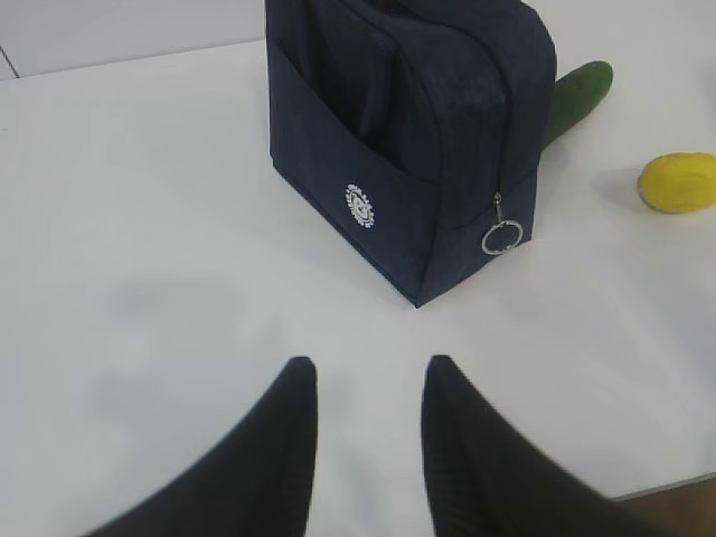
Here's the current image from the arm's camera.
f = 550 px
How much distance separates the camera from the point at (7, 48)? Answer in a sentence.
Answer: Its depth is about 48.7 cm.
what depth is the point at (339, 264) at
Answer in a sentence.
Answer: It's 38.7 cm away.
Quick one: depth of the point at (44, 173)? Answer in a sentence.
Answer: That's 43.7 cm.
In terms of depth, which comes first from the camera: the point at (368, 256) or the point at (492, 194)? Answer in a sentence.
Answer: The point at (492, 194) is in front.
What's the z-distance of the point at (554, 328) from the camera? Tell me briefly.
Answer: About 35.4 cm.
What's the camera depth reading for the point at (179, 111)? Answer in a sentence.
Answer: That's 49.3 cm.
how far the point at (554, 328) from the point at (368, 256)
Tell me briefly.
Answer: About 12.8 cm.
Please give distance of the point at (339, 264) from the point at (179, 111). Tell me briefly.
Answer: Estimated: 22.6 cm.
